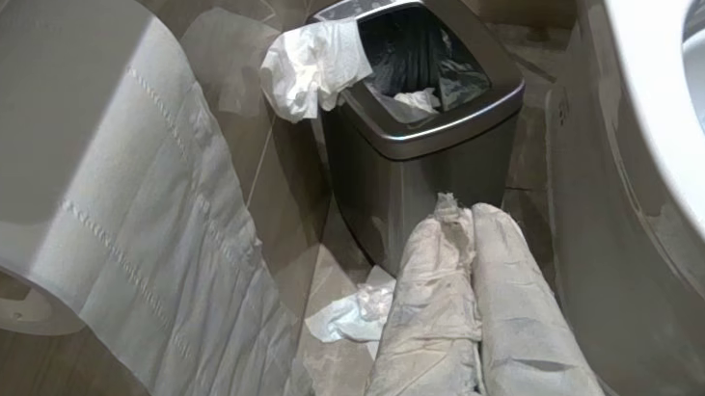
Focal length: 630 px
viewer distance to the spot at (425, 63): 30.8 inches
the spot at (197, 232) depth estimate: 10.4 inches
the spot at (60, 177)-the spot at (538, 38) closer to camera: the spot at (60, 177)
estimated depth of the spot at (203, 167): 10.4 inches
